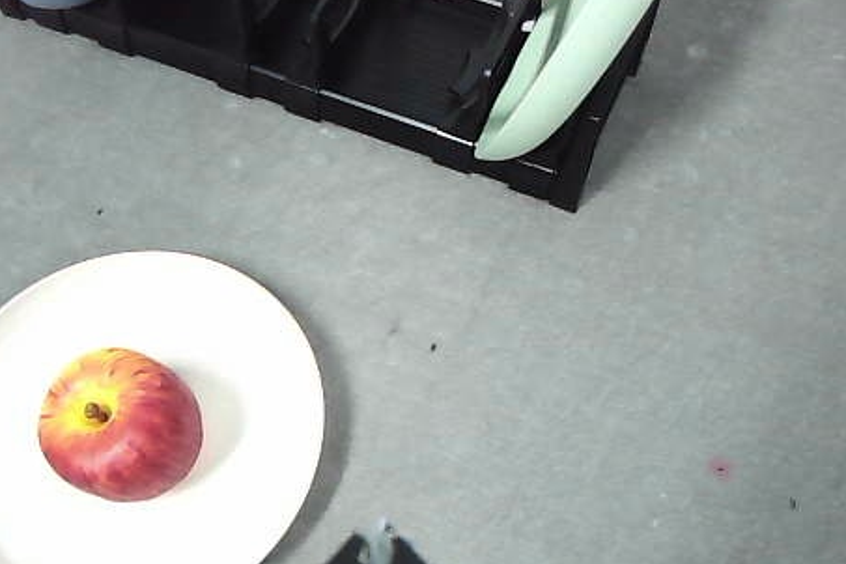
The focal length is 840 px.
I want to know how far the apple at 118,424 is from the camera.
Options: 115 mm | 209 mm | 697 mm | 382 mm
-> 382 mm
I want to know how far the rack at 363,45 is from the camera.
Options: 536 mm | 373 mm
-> 536 mm
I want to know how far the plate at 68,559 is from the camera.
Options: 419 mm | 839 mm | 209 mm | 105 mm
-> 419 mm
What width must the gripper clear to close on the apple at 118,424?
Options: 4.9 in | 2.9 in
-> 2.9 in
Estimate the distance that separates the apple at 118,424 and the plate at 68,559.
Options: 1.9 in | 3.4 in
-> 3.4 in
